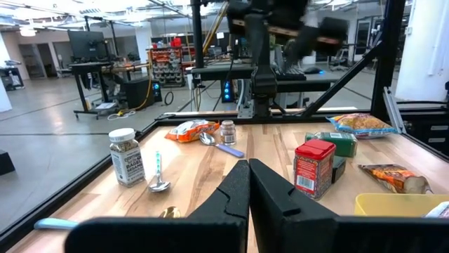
**Question:** In a 1x2 grid whose cells are indexed by decreasing x, which cell contains the lid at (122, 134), column 0 or column 1?
**Answer:** Column 1.

**Question:** If you had to nudge the lid out of the gripper's reach, which direction, right or left, in the camera frame would you nudge it?
**Answer:** Left.

